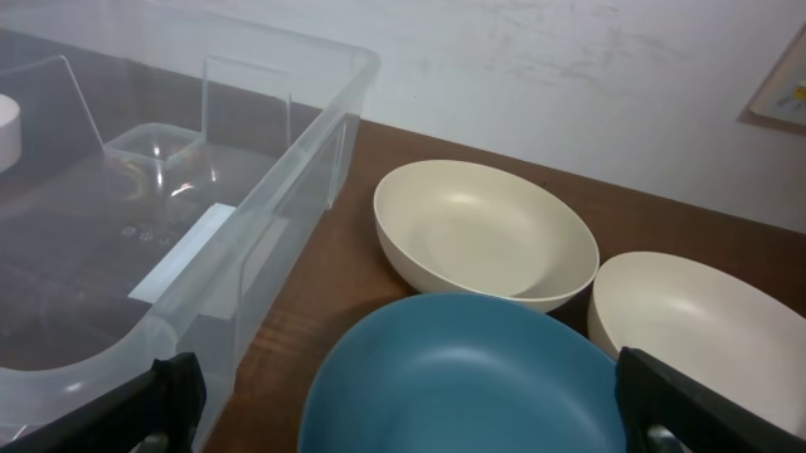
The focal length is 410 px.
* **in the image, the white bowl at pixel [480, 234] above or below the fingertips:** above
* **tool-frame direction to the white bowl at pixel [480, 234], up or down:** down
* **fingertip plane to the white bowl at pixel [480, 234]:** 31.6 cm
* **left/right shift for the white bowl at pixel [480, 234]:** right by 8.3 cm
